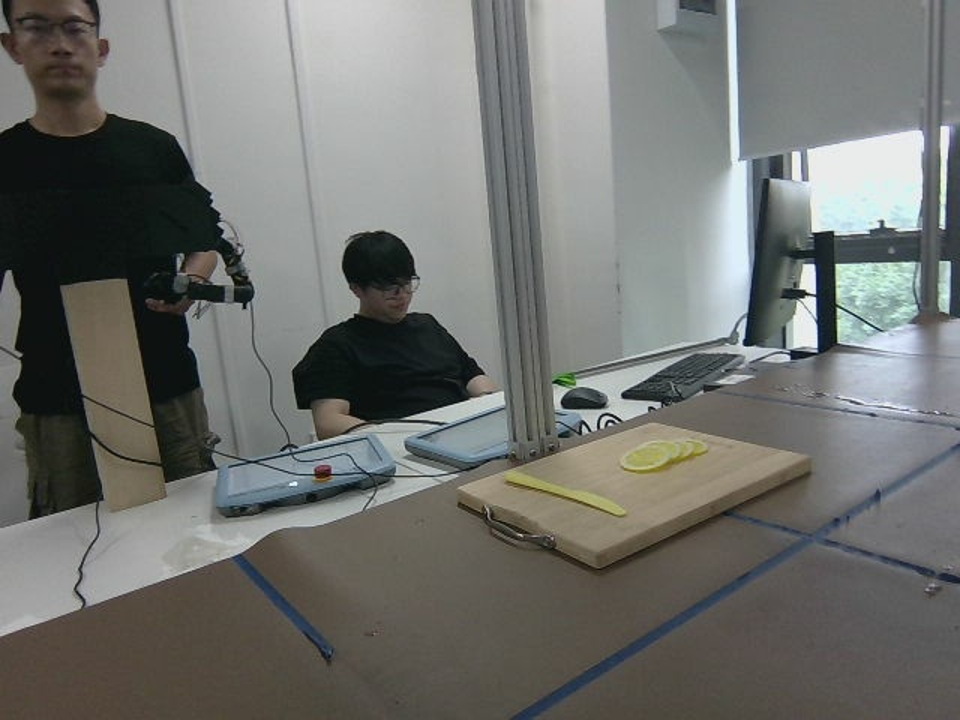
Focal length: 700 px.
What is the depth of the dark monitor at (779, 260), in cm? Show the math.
True size ≈ 32.0 cm
Opposite edges: (771, 338), (789, 180)
Size in pixels = √((789 - 771)² + (338 - 180)²) = 159 px
Distance from the camera = focal length · true size / size in pixels = 700 · 32.0 / 159 = 140.9 cm
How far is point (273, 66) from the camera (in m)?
2.578
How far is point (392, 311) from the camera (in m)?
2.035
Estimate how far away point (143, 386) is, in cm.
123.1
